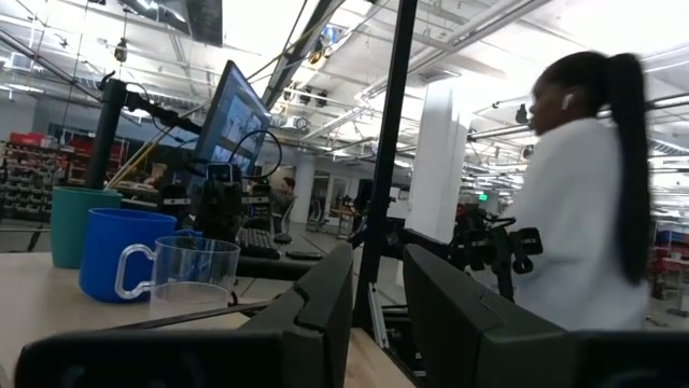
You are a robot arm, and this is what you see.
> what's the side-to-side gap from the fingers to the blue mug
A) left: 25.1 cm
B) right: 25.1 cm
A) left: 25.1 cm
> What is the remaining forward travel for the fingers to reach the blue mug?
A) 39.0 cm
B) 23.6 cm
B) 23.6 cm
